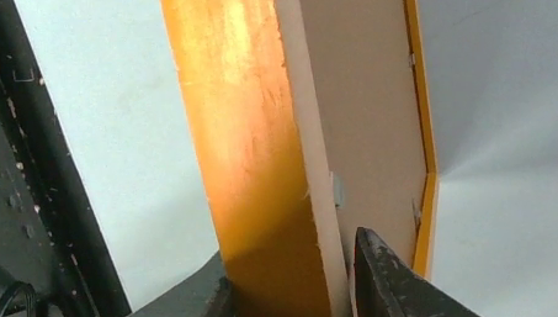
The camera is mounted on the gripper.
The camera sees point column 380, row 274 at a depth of 4 inches.
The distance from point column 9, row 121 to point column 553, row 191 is 17 inches.
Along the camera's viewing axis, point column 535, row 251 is 18 inches out.
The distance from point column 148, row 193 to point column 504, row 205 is 11 inches.
